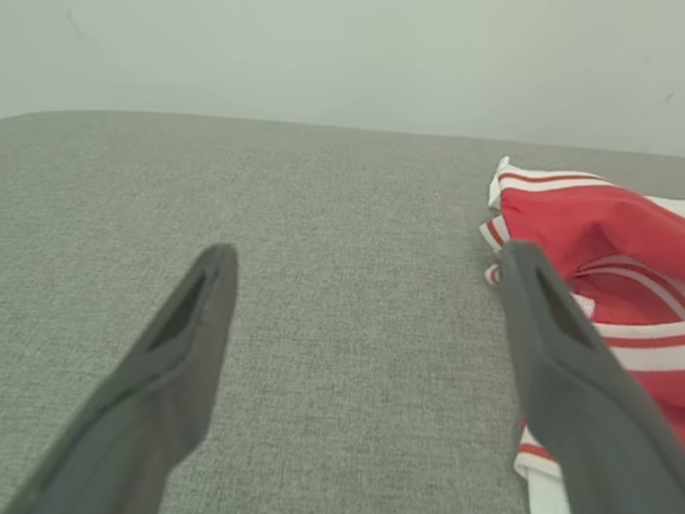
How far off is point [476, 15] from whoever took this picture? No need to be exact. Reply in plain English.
Its depth is about 59 centimetres.
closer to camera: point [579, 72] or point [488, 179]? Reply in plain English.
Should be point [488, 179].
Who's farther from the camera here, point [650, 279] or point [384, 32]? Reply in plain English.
Farther: point [384, 32]
